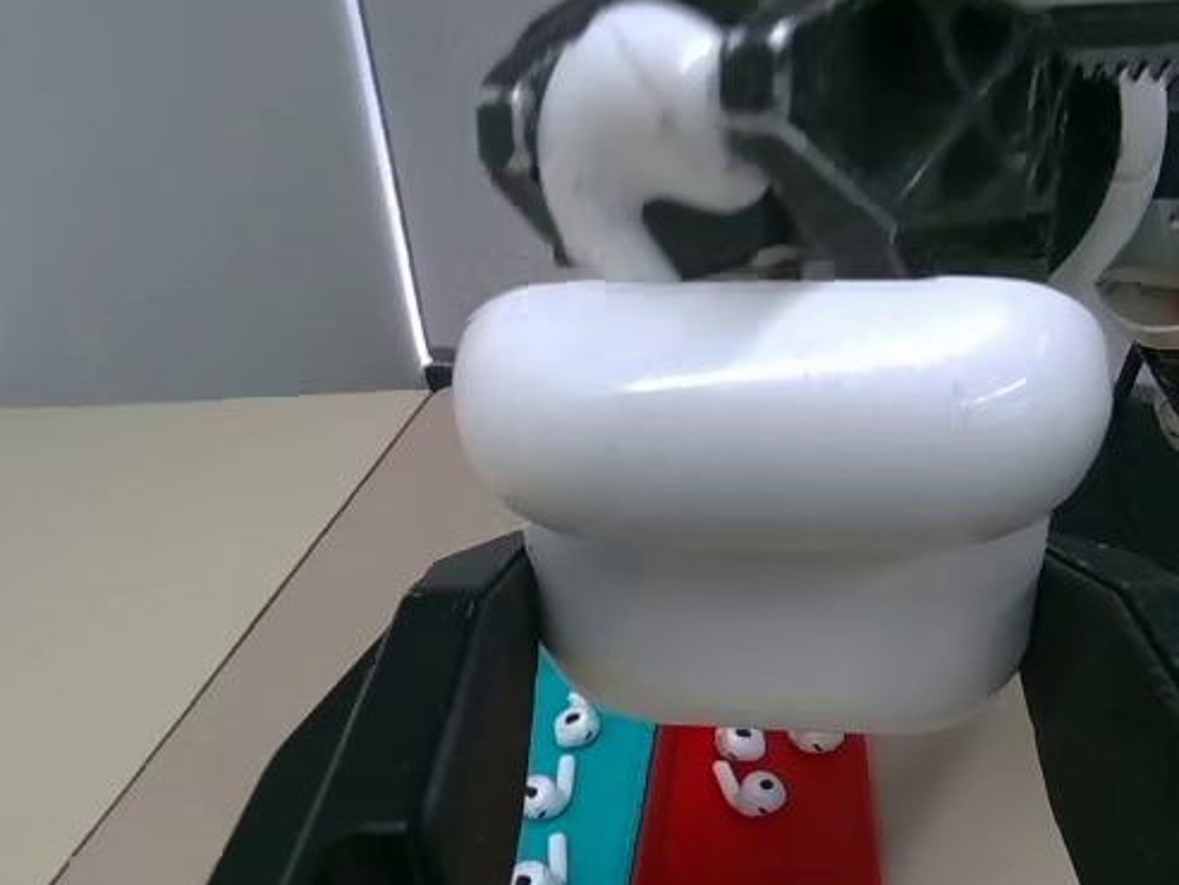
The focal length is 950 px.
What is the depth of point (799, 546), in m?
0.076
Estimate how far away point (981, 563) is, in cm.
8.1
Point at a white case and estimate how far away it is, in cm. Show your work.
Pixel: (778, 477)
Edges: (509, 510), (1059, 504)
Size in pixels = √((1059 - 509)² + (510 - 504)²) = 550 px
Real size ≈ 4.4 cm
Distance = focal length × real size / size in pixels = 950 × 4.4 / 550 = 7.6 cm
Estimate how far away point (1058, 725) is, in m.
0.087
